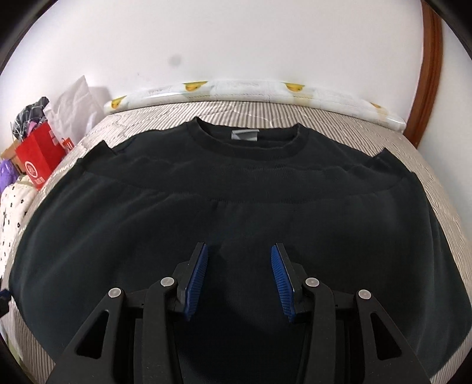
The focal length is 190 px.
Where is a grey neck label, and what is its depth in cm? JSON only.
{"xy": [245, 135], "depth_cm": 24.9}
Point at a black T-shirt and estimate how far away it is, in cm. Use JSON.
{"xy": [236, 213], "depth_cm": 15.3}
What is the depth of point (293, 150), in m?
0.216
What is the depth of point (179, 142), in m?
0.229
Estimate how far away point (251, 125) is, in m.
0.298
